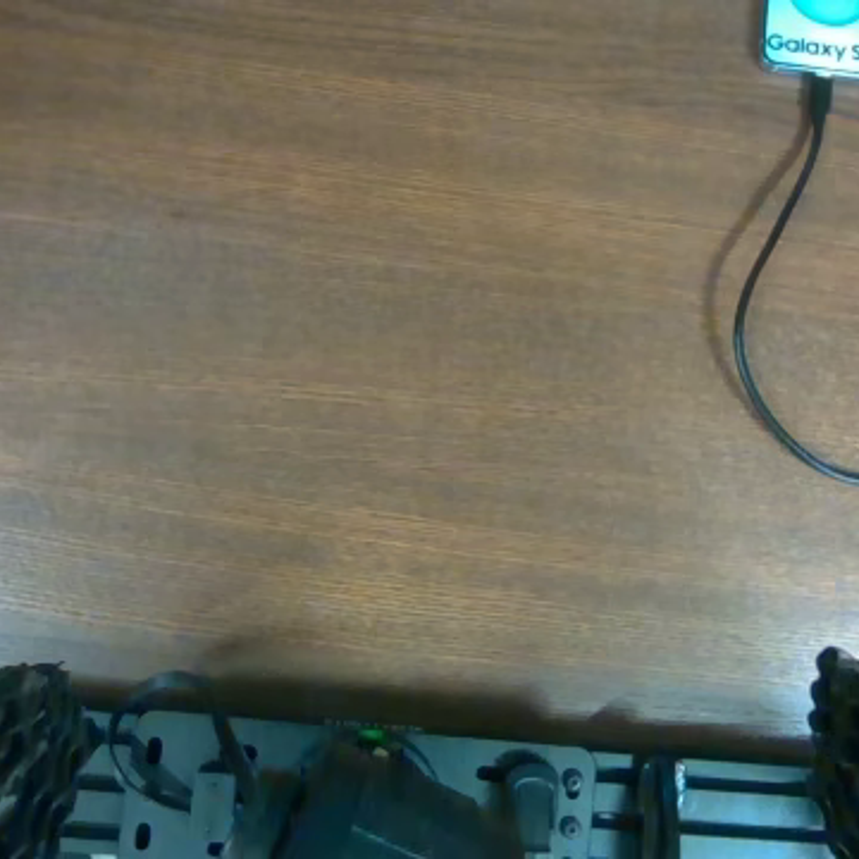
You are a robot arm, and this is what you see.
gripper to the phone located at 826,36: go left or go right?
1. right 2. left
1. right
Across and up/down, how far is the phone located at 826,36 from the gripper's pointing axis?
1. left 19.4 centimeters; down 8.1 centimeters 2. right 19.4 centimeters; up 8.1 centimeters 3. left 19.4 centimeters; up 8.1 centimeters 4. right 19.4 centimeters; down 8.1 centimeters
2. right 19.4 centimeters; up 8.1 centimeters
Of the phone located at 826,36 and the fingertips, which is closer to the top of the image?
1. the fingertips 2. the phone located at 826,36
2. the phone located at 826,36
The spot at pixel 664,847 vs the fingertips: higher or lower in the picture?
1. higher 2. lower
2. lower
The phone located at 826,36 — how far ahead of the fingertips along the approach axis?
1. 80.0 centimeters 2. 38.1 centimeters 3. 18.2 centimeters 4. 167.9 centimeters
2. 38.1 centimeters
